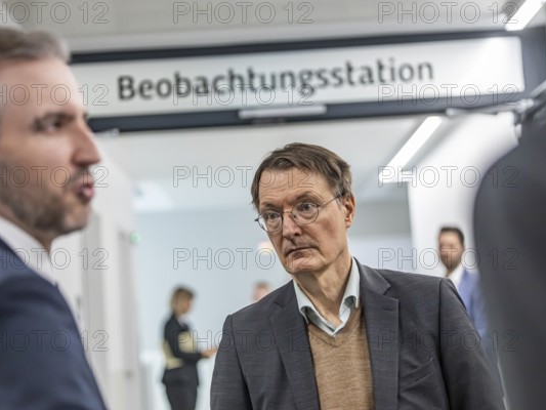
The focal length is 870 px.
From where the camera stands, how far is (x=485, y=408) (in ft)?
5.03

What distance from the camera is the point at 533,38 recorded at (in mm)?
5339

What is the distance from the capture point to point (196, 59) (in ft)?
17.4

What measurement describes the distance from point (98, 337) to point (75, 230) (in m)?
6.66

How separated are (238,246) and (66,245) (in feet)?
25.5

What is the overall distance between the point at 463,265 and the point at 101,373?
15.8 ft

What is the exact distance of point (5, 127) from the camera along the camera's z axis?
0.79m

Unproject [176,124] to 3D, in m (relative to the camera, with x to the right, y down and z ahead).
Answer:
(-0.58, -0.48, 5.23)

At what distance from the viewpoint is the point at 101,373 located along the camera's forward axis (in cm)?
701

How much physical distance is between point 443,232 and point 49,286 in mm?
3404

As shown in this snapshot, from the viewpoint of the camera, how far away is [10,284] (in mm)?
698

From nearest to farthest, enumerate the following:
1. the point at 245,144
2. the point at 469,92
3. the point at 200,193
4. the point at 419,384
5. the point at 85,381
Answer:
the point at 85,381
the point at 419,384
the point at 469,92
the point at 245,144
the point at 200,193

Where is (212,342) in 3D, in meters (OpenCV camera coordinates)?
(-0.75, 1.71, 10.83)

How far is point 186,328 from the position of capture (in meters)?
6.76

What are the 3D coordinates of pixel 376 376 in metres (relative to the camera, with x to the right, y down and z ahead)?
(0.18, 0.31, 1.56)

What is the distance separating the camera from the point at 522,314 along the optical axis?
781 millimetres

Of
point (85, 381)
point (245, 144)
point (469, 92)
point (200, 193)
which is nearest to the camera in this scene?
point (85, 381)

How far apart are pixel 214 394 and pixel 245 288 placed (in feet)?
38.6

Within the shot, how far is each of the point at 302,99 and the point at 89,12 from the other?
1.31 m

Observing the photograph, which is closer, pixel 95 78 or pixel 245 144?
pixel 95 78

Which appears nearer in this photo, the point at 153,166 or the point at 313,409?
the point at 313,409

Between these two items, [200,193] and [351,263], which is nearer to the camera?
[351,263]

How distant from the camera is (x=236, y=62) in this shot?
17.4ft
